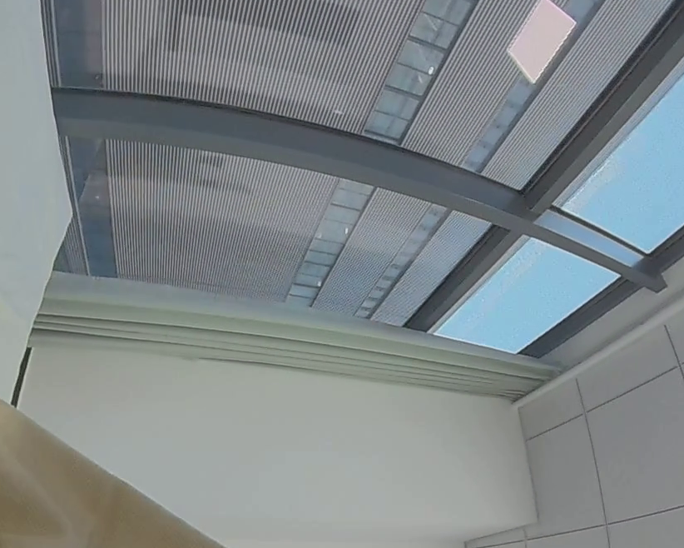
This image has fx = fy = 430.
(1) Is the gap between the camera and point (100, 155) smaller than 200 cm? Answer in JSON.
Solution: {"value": true}
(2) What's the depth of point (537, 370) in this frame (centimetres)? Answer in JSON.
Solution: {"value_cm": 230.1}
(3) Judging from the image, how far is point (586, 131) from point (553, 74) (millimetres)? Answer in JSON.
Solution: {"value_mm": 227}
